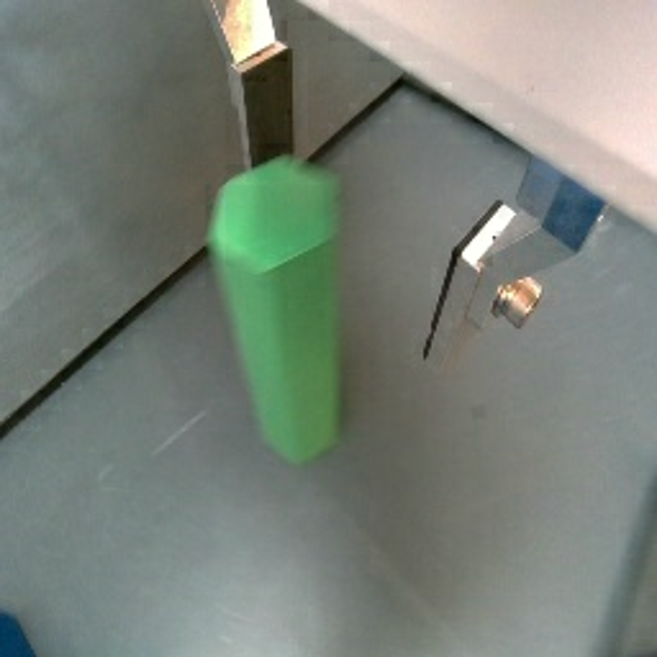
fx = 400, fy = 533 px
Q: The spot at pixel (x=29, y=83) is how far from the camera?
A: roughly 20.9 centimeters
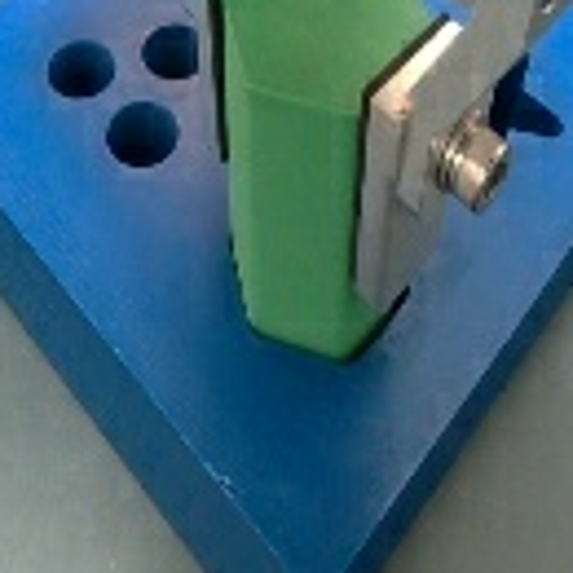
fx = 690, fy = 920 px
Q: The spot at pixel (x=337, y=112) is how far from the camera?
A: roughly 11.9 centimeters
